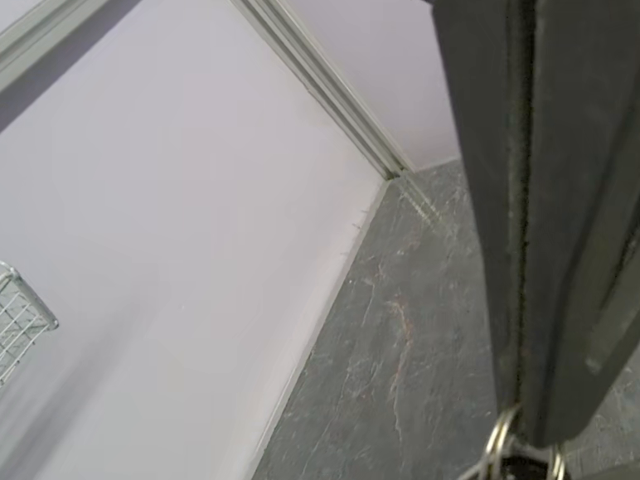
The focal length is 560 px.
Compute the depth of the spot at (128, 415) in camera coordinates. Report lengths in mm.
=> 636 millimetres
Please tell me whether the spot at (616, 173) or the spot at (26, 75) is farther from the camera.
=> the spot at (26, 75)
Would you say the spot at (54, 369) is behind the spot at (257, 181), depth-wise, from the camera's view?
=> no
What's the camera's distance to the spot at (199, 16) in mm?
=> 750 millimetres
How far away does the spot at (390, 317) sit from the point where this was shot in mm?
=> 650 millimetres
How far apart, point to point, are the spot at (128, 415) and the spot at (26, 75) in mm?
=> 312 millimetres
